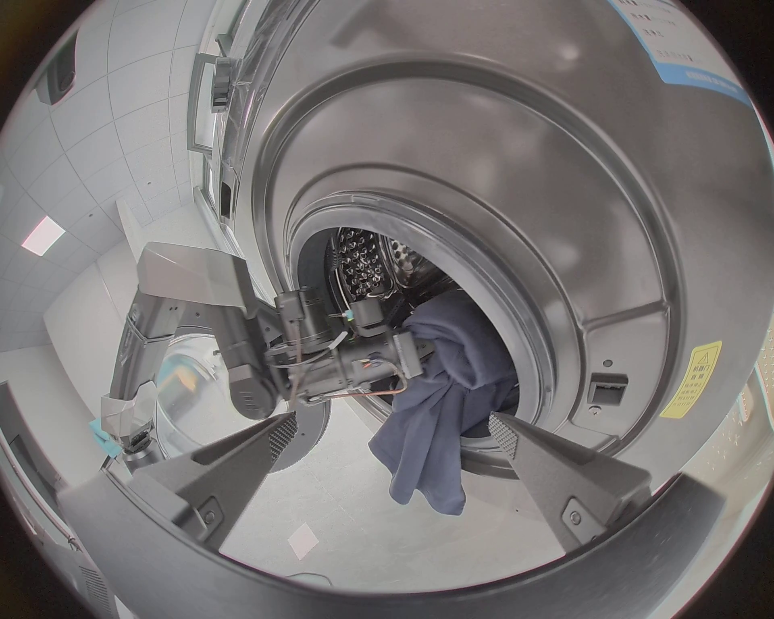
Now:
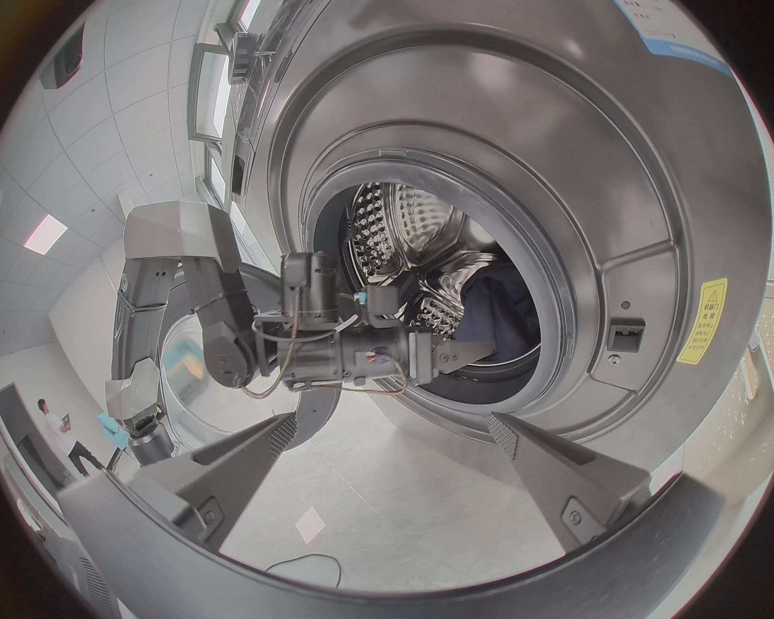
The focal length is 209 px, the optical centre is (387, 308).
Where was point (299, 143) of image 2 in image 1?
[278, 178]
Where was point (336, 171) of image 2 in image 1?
[312, 212]
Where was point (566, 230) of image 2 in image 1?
[546, 290]
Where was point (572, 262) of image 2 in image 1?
[552, 320]
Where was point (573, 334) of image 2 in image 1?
[552, 388]
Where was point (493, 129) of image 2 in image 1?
[468, 179]
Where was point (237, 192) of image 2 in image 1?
[226, 216]
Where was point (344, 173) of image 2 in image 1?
[320, 214]
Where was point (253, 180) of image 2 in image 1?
[239, 208]
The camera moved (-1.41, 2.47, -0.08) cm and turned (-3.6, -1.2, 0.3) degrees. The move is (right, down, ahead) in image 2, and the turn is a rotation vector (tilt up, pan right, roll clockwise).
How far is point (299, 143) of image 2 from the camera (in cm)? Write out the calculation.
Match in image 1: (278, 178)
Lens distortion: too large to triangulate
Depth ≈ 15.0 cm
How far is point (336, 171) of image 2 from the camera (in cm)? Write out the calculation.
Match in image 1: (312, 212)
Lens distortion: too large to triangulate
Depth ≈ 14.9 cm
